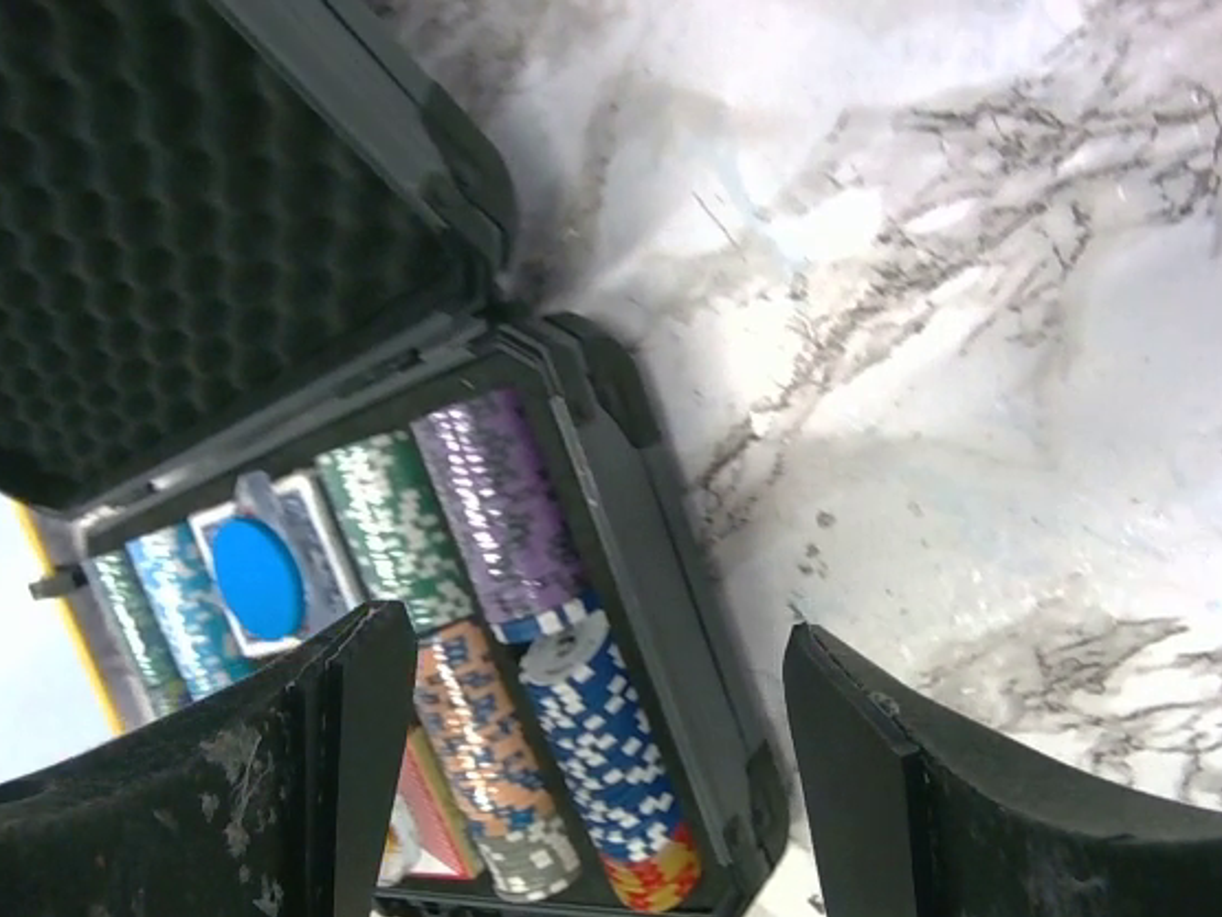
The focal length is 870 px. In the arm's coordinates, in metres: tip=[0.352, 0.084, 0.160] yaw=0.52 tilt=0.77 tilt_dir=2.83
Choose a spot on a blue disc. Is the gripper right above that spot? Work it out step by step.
Blue disc: pixel (253, 570)
Going straight down, the gripper lands at: (867, 464)
Offset right in the picture ≈ -0.205 m
Offset up in the picture ≈ -0.048 m
Picture right, in the arm's axes = (cos(yaw), sin(yaw)) = (cos(0.52), sin(0.52)) = (0.868, 0.497)
Picture up, in the arm's axes = (-sin(yaw), cos(yaw)) = (-0.497, 0.868)
Move = offset right × picture right + offset up × picture up = -0.205 × (0.868, 0.497) + (-0.048) × (-0.497, 0.868) = (-0.154, -0.144) m
Goal = tip + move = (0.352, 0.084) + (-0.154, -0.144) = (0.198, -0.060) m
Length of the move = √((-0.154)² + (-0.144)²) = 0.211 m
Lined up (within 0.02 m)? 0.211 ≥ 0.02, so no
